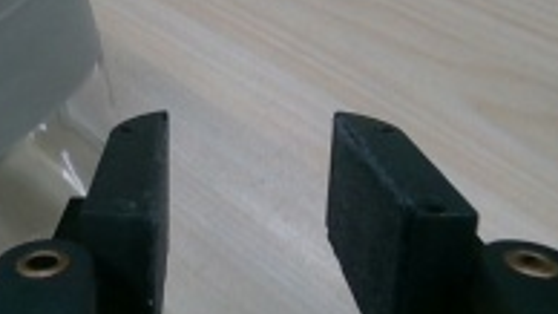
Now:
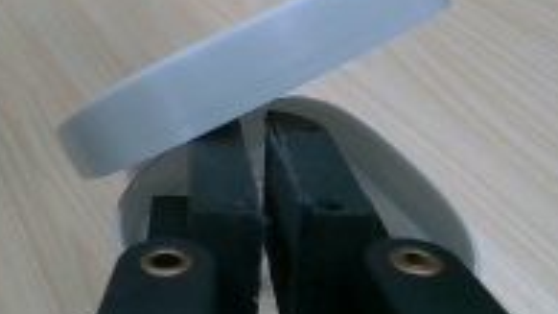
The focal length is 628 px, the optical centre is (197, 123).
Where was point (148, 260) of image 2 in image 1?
on the gripper
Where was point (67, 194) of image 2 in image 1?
out of view
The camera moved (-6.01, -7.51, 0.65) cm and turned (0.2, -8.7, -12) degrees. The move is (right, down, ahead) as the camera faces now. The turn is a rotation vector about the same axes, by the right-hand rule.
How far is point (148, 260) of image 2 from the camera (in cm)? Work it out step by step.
Match in image 1: it moves with the camera, so can't triangulate
Estimated depth: about 7.2 cm
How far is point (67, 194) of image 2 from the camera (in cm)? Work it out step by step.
Match in image 1: out of view, so can't triangulate
Estimated depth: about 27.6 cm
